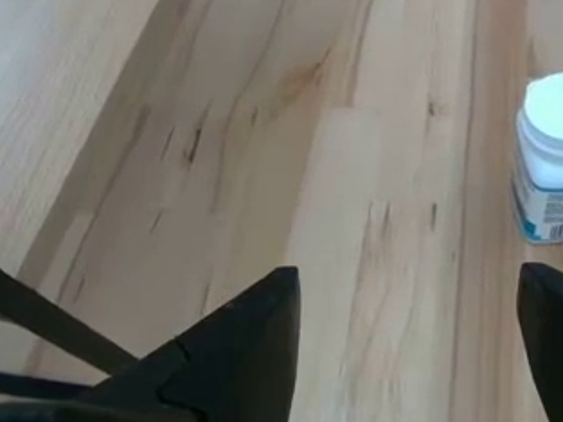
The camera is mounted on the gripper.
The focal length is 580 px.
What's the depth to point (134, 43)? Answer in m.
Close to 0.230 meters.
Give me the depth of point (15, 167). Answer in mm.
Estimated at 209 millimeters.
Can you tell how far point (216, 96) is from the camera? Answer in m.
Around 0.411 meters.
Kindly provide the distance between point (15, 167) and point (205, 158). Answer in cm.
~18.1 centimeters
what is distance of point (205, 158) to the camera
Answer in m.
0.384 meters.
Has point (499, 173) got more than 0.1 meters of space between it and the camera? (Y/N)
Y
